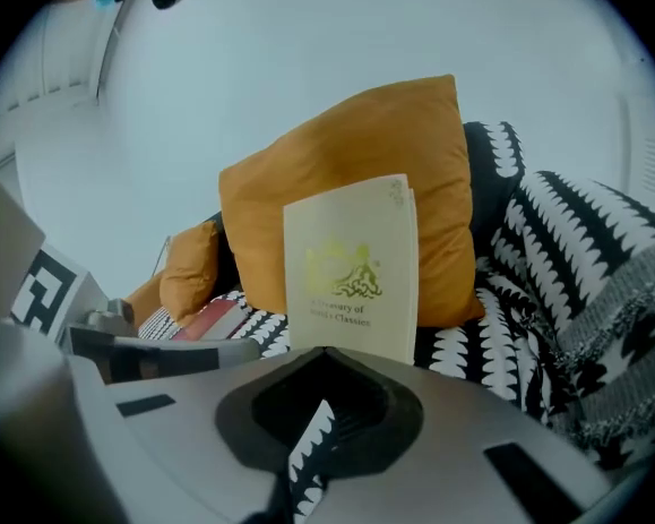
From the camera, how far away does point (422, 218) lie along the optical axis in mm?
183

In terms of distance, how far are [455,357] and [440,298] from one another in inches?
3.02

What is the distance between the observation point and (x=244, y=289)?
0.41 m

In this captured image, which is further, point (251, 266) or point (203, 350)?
point (251, 266)

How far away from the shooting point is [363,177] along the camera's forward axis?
204 mm

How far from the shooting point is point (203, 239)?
1.714 feet

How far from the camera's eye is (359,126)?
0.19 meters

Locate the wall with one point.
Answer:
(309, 41)

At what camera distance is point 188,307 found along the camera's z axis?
48.1cm

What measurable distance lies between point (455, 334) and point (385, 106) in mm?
320

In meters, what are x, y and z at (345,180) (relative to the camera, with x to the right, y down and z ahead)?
(0.024, -0.107, 0.212)

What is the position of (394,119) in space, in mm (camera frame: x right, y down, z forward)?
(84, -181, 171)

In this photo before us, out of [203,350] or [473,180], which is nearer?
[203,350]

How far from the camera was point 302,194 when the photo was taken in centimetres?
24.2

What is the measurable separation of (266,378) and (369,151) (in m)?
0.24

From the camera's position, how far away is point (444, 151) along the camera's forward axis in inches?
6.29

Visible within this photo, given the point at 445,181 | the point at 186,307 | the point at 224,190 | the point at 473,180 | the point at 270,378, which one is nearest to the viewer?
the point at 270,378

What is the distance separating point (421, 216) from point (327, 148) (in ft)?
0.50
